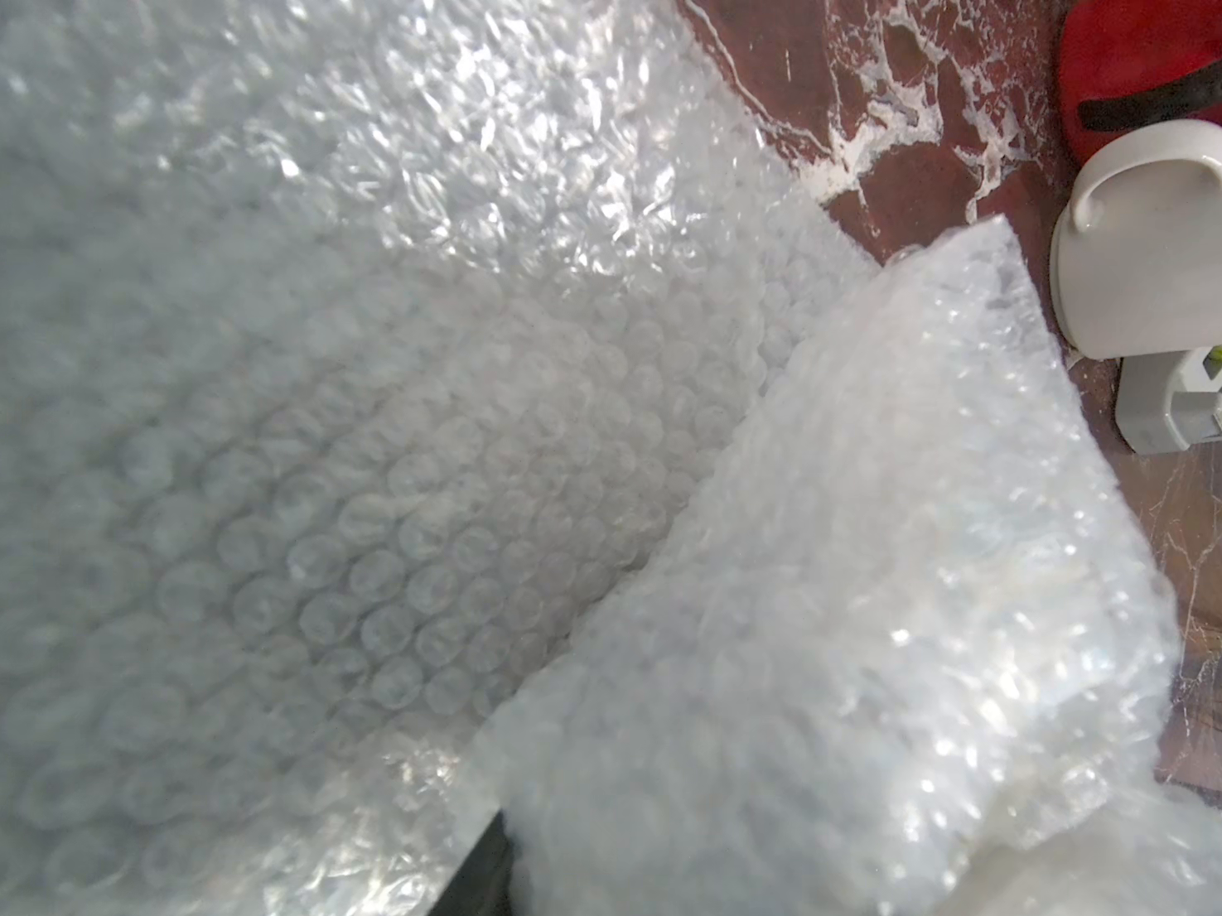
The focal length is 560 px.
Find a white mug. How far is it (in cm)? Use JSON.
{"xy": [1191, 229], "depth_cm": 22.9}
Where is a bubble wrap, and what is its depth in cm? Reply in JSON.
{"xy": [351, 295], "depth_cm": 10.7}
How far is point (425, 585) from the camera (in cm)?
11.8
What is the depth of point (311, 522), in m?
0.106
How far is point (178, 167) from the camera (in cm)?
9.3
